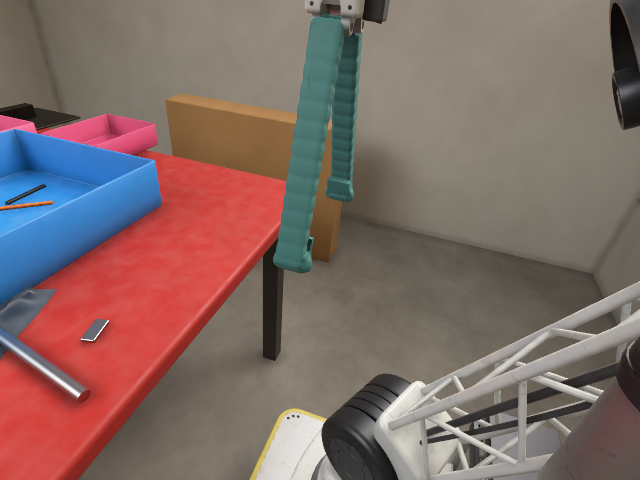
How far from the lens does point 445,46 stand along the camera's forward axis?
6.518 feet

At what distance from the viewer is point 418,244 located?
245.7cm

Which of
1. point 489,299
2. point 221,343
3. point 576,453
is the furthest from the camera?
point 489,299

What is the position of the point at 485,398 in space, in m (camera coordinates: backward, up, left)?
(-1.520, -0.643, -0.672)

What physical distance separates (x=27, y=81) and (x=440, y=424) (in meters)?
3.52

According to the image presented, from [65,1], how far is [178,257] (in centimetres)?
276.9

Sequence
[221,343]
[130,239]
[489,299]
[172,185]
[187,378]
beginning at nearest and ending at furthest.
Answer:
[130,239]
[172,185]
[187,378]
[221,343]
[489,299]

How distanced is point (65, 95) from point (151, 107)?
0.81 metres

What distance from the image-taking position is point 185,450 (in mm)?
1253

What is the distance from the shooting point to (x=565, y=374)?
165.8 centimetres

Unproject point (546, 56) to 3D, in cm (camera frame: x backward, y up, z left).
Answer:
(-187.2, 91.7, -113.2)

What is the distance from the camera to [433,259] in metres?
2.33

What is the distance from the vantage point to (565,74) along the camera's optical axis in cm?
188.4

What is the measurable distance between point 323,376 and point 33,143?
127.3cm

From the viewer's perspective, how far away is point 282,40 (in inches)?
87.89

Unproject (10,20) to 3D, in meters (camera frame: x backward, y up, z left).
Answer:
(-2.543, 1.490, 2.101)

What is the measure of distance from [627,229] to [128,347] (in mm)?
2516

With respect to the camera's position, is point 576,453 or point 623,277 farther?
point 623,277

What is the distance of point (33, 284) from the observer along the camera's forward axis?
0.73 m

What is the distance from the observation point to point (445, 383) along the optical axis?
20.43 inches

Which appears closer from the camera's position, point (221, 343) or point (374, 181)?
point (221, 343)

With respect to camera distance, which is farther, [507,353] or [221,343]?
[221,343]

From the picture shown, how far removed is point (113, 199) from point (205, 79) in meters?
1.94
